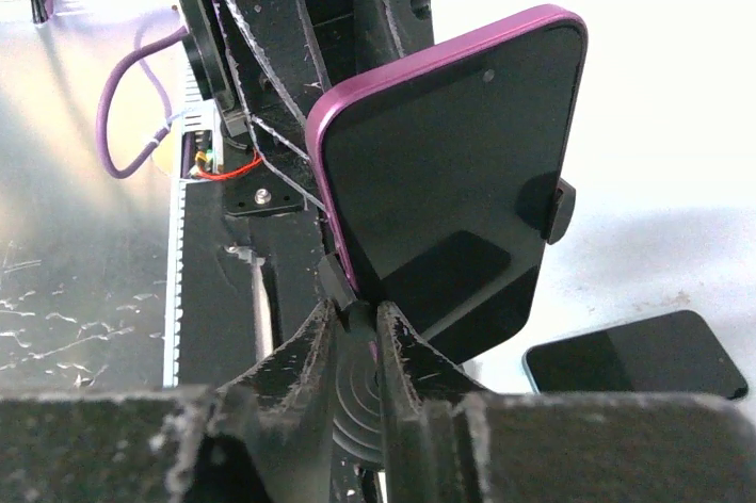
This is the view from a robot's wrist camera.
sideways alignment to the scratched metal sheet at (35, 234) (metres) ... 0.280 to the left
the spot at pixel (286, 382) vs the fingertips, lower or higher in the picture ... lower
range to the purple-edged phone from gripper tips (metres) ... 0.065
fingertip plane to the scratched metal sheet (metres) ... 0.185
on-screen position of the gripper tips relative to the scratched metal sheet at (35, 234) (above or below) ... below
